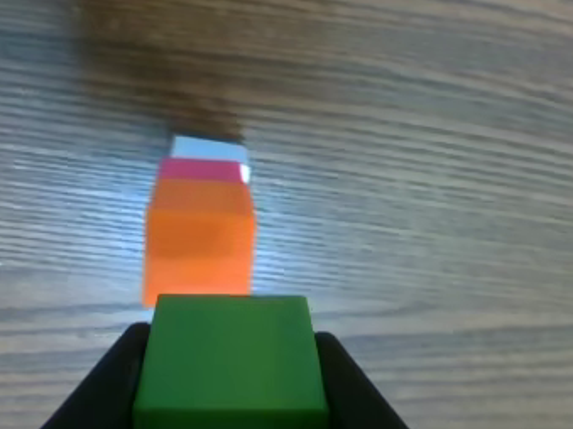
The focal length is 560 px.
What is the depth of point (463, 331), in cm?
23.1
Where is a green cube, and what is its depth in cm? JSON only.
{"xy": [232, 404], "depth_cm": 7.5}
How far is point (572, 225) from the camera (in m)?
0.217
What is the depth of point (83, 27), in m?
0.185
